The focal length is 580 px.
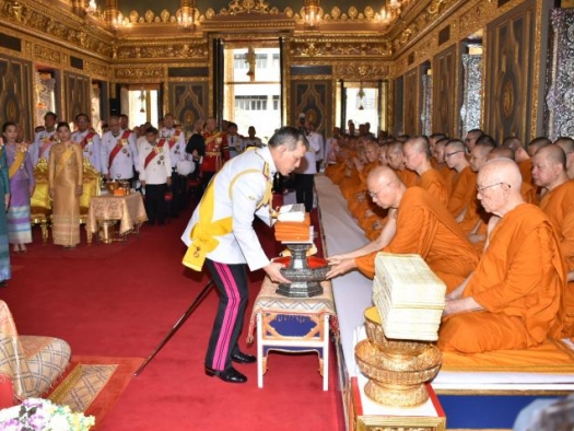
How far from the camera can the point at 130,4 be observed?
1594 centimetres

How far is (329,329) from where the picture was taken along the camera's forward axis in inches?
140

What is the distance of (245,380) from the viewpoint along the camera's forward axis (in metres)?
3.51

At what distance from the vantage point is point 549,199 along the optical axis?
3.98 metres

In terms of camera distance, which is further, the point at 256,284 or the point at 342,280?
the point at 256,284

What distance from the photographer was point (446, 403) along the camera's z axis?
2.45 metres

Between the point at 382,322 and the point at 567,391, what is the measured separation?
1.01 metres

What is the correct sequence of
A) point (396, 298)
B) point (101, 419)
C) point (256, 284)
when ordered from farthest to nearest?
point (256, 284) → point (101, 419) → point (396, 298)

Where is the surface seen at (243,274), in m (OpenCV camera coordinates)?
(-0.26, 0.35, 3.45)

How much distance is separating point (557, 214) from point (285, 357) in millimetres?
2044

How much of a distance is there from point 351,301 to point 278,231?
0.65 m

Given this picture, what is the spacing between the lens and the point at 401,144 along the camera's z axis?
19.8ft

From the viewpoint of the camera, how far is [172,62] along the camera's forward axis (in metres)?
15.7

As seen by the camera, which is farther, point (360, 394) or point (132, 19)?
point (132, 19)

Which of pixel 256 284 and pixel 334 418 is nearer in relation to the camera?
pixel 334 418

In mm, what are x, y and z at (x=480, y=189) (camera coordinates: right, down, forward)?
(923, -123, 2780)

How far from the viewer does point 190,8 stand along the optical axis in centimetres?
1565

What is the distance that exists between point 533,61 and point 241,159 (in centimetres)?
441

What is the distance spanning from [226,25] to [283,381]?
1276cm

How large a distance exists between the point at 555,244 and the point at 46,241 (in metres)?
6.71

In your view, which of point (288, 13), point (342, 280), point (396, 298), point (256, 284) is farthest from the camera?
point (288, 13)

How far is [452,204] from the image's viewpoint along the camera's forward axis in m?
5.84

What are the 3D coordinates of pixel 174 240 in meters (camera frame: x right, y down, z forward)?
(-1.56, 0.34, 8.00)
